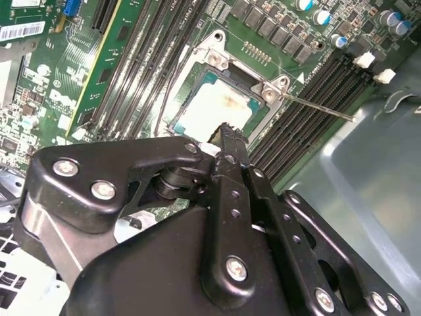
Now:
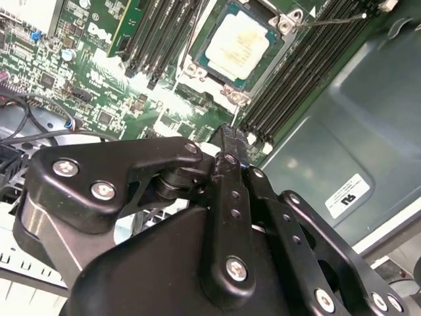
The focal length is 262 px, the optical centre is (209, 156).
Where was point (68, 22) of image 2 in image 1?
[26, 89]
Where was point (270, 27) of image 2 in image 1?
[252, 95]
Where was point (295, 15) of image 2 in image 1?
[281, 81]
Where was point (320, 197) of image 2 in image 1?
hidden
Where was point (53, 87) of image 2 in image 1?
[16, 152]
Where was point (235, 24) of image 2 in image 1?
[212, 93]
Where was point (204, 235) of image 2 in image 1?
on the gripper
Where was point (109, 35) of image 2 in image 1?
[73, 101]
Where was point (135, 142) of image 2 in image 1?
on the gripper
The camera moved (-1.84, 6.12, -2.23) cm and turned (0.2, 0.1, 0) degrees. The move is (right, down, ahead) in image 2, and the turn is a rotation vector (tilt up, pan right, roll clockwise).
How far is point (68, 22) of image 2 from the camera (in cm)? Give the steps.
Same point in image 1: (26, 89)
Lens distortion: small
Corrected for the turn = (26, 89) rotated by (-0.2, -0.1, 0) degrees = (25, 90)
Disparity in y = 90 − 22 = 68 px
Pixels from centre = 90 − 156 = -66 px
Depth = (focal length × move down − pixels from centre × move ahead) ÷ disparity = (262 × 6.12 − (-66) × (-2.23)) ÷ 68 = (1603.44 − 147.18) ÷ 68 = 1456.26 ÷ 68 = 21.4 cm
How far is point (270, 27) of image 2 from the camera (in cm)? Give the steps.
Same point in image 1: (252, 95)
Lens distortion: small
Corrected for the turn = (252, 95) rotated by (-0.2, -0.1, 0) degrees = (251, 96)
Disparity in y = 96 − 27 = 69 px
Pixels from centre = 96 − 156 = -60 px
Depth = (focal length × move down − pixels from centre × move ahead) ÷ disparity = (262 × 6.12 − (-60) × (-2.23)) ÷ 69 = (1603.44 − 133.8) ÷ 69 = 1469.64 ÷ 69 = 21.3 cm
